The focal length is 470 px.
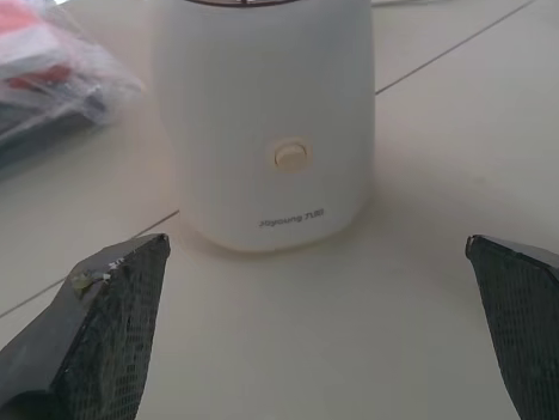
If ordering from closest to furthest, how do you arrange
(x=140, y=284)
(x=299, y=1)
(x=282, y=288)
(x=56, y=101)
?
(x=140, y=284) < (x=299, y=1) < (x=282, y=288) < (x=56, y=101)

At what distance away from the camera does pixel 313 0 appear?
0.694 ft

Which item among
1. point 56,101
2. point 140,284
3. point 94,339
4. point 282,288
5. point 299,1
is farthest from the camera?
point 56,101

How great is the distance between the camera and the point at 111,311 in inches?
2.73

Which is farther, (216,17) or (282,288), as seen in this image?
(282,288)

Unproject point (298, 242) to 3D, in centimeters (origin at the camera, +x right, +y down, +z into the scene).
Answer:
(1.2, 2.0, 29.6)

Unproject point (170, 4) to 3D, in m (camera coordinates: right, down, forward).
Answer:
(-0.050, -0.095, 0.215)

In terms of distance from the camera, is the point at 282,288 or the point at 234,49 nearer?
the point at 234,49

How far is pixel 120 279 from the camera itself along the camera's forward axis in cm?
7.3

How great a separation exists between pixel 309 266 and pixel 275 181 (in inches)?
2.26

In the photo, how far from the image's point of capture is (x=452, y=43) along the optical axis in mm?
444

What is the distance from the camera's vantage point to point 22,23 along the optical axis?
1.366 feet

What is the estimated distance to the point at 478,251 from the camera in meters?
0.10

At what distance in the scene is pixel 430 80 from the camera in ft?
1.33

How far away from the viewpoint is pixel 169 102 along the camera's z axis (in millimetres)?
246

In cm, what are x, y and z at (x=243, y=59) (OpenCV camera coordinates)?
(-1.7, -7.1, 22.1)

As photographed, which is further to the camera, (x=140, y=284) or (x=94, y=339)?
(x=140, y=284)

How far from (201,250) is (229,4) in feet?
0.50

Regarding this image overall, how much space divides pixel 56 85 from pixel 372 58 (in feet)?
0.88

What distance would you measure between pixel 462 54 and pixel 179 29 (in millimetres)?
308

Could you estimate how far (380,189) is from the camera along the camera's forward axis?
324 millimetres

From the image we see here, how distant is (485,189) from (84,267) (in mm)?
297

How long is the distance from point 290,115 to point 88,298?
18.9 cm
